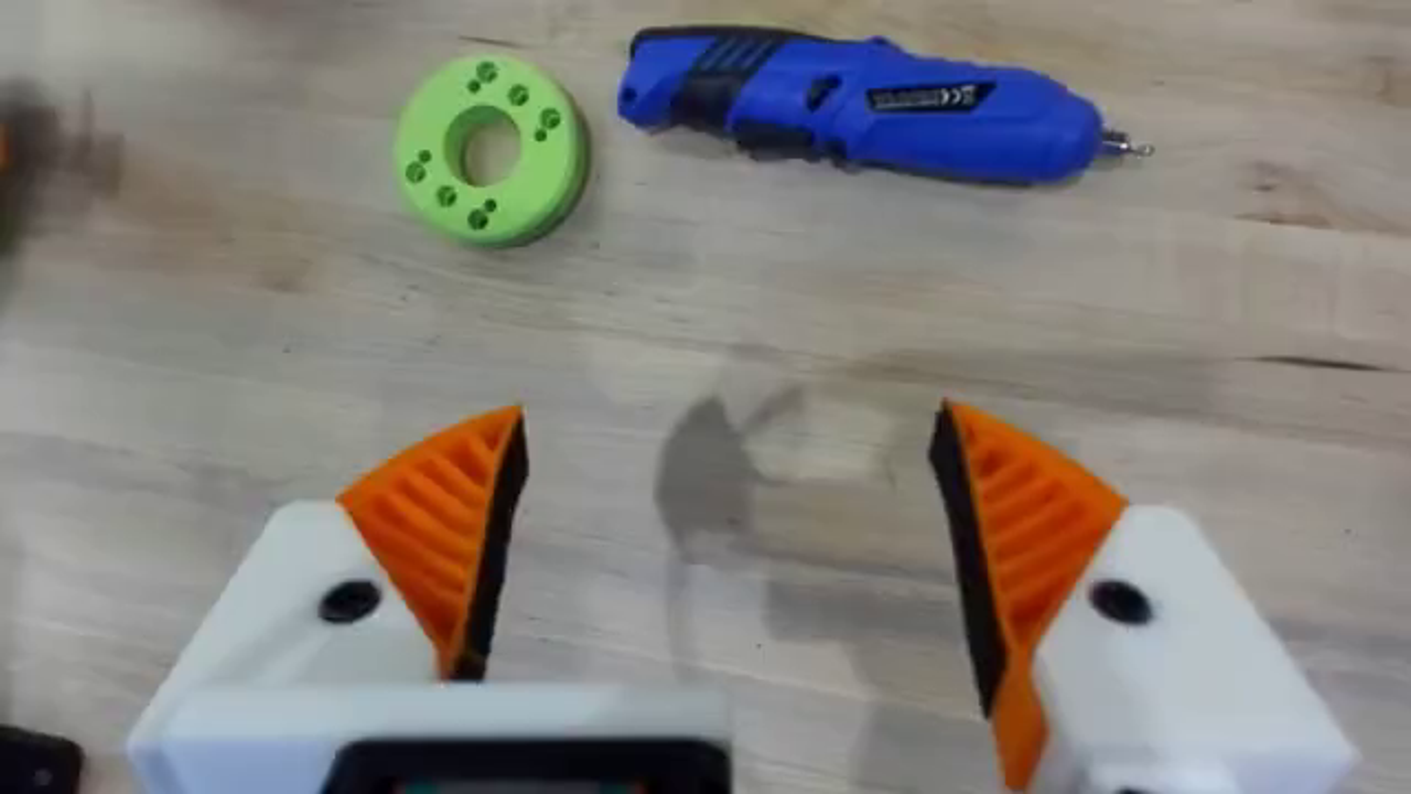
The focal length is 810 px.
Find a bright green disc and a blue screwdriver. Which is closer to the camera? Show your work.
Bright green disc: at (490, 151), depth ≈ 39.1 cm
Blue screwdriver: at (867, 109), depth ≈ 33.0 cm
Comparison: 33.0 < 39.1
Closer to the camera: blue screwdriver
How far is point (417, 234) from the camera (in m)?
0.398
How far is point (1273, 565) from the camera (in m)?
0.347
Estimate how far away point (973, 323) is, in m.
0.364
